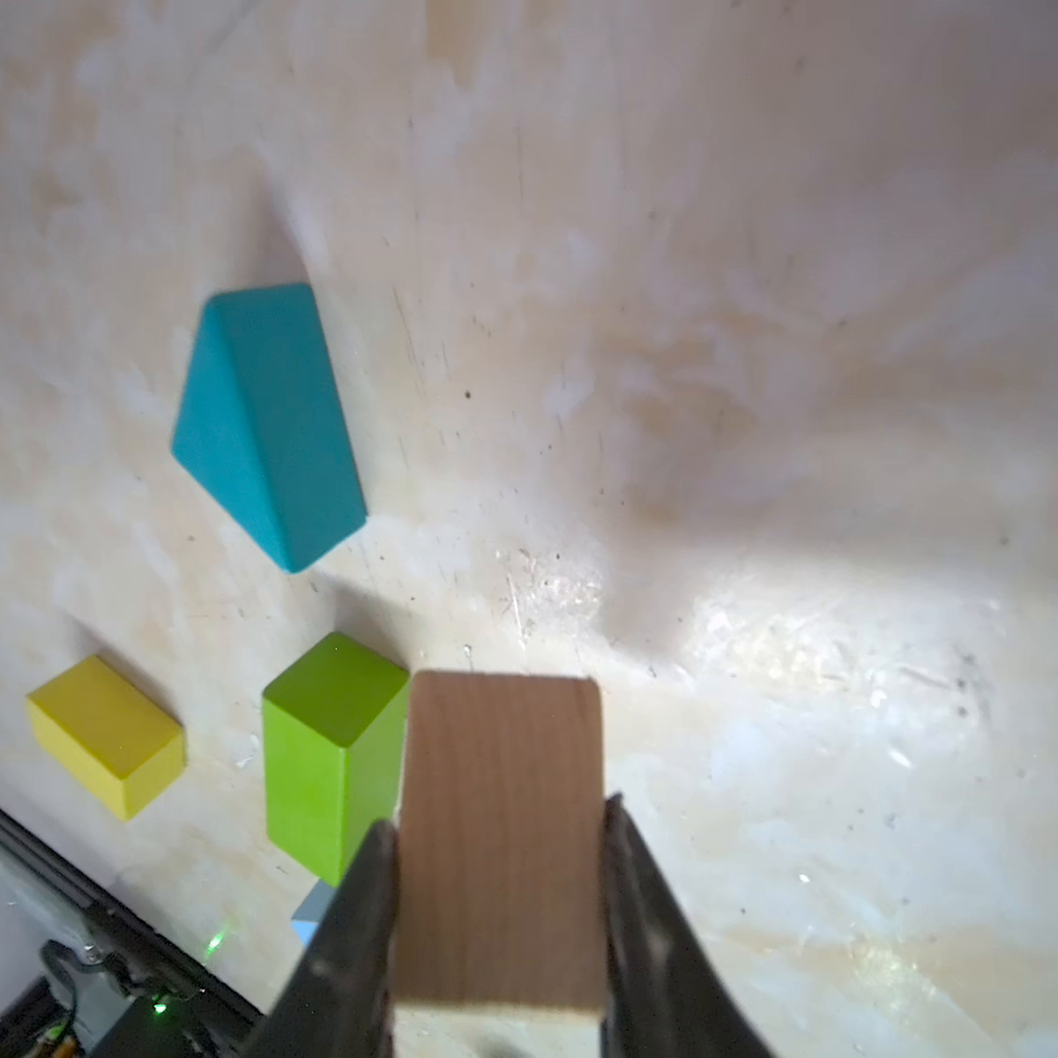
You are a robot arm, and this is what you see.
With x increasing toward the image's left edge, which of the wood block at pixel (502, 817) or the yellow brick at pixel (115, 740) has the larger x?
the yellow brick
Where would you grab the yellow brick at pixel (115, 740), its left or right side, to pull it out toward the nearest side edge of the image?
left
